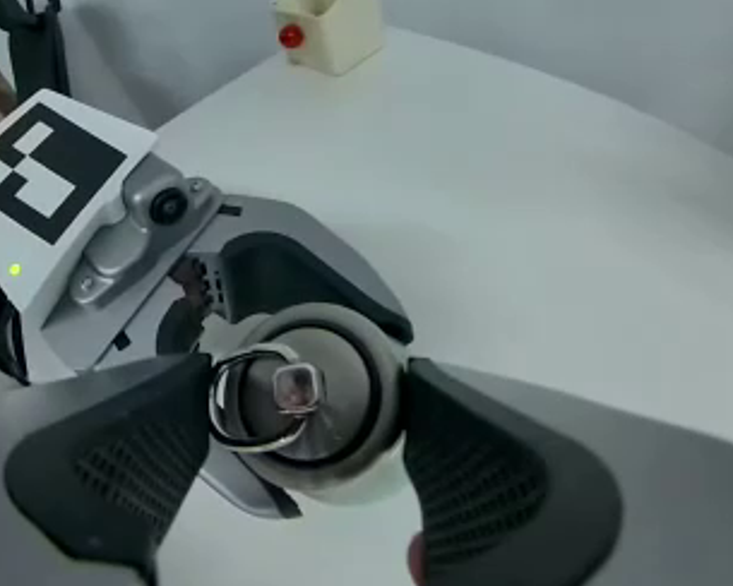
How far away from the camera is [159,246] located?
14.7 cm

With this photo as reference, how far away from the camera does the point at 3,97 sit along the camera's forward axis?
1.355 m

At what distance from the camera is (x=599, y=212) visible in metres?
0.268

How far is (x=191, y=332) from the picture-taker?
171mm

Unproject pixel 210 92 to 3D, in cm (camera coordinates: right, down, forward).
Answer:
(-46.2, -58.0, 89.5)

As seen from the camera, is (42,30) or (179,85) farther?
(179,85)

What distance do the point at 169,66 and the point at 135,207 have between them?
42.10 inches

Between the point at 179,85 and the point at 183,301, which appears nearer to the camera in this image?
the point at 183,301

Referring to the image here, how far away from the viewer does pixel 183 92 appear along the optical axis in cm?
93.7

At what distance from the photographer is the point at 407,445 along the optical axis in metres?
0.101

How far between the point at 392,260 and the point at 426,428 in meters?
0.204

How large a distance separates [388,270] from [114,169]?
20.4cm

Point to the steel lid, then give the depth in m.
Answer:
[316, 397], 0.093 m

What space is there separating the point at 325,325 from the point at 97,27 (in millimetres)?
1341

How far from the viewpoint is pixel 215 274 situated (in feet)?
0.563

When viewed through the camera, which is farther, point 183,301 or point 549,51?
point 549,51

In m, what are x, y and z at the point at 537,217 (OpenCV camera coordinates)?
(0.137, -0.055, 0.278)

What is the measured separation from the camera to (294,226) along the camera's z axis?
17.2 cm
